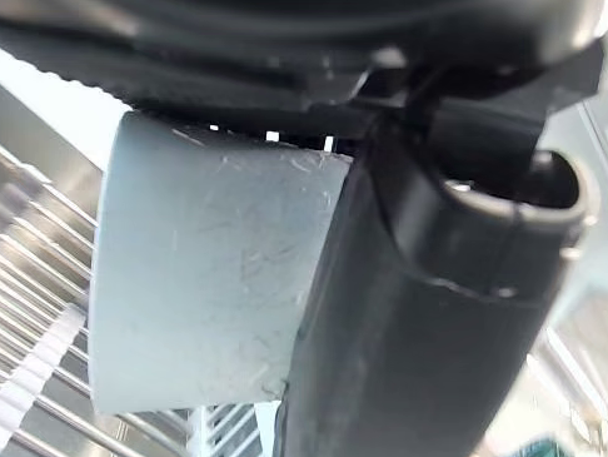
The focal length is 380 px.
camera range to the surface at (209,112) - 3 in.
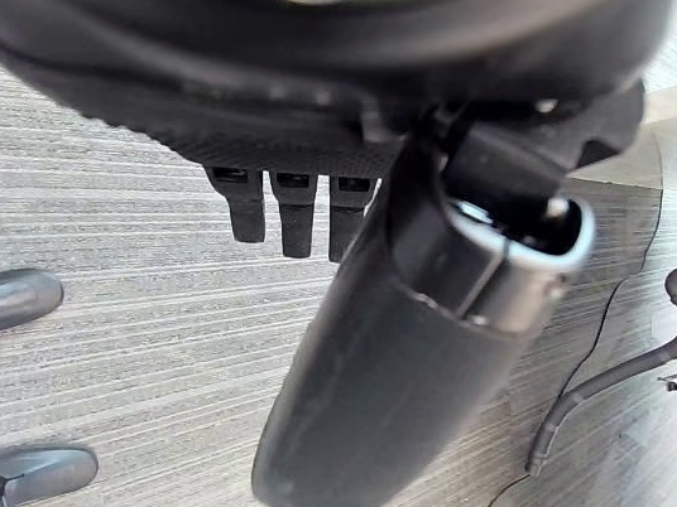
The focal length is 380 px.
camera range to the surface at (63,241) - 21 in.
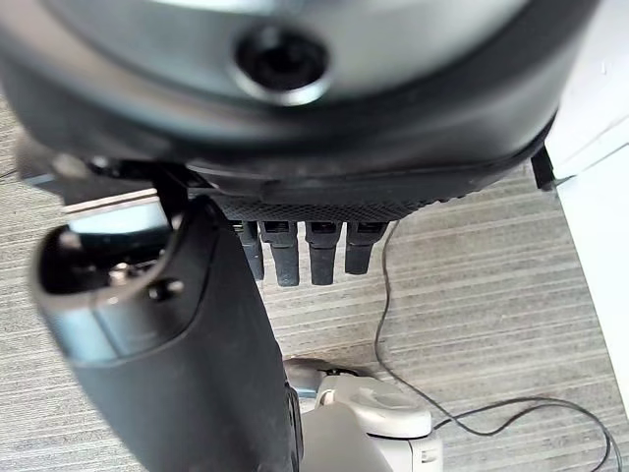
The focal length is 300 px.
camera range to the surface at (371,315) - 25 in.
